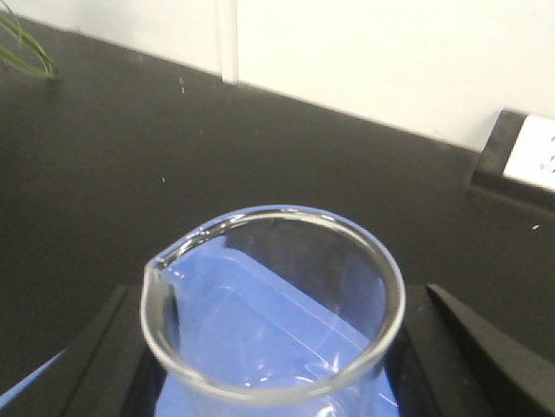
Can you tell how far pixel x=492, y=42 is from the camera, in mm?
It's roughly 552 mm from the lens.
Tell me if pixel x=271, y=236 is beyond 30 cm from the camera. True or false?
False
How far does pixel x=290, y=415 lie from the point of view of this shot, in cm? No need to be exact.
8 cm, roughly.
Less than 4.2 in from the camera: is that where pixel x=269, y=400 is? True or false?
True
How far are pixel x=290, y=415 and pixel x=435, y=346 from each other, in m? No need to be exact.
About 0.03 m, straight-line.
